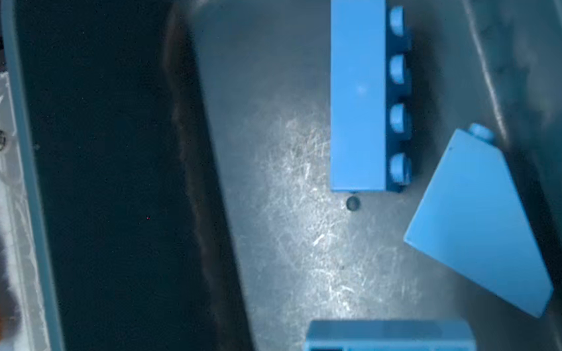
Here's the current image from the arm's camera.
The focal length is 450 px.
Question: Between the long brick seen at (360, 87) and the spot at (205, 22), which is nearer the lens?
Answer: the long brick seen at (360, 87)

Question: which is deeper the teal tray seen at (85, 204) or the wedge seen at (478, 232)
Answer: the teal tray

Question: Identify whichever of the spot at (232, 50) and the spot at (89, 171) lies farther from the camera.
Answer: the spot at (232, 50)

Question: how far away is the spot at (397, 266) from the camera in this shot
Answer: 17.0 cm

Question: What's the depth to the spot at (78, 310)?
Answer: 15.4 cm

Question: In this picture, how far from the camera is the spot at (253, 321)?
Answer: 19.4 cm

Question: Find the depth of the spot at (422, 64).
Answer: 17.1 cm

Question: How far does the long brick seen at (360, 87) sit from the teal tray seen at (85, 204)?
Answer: 9.8 cm

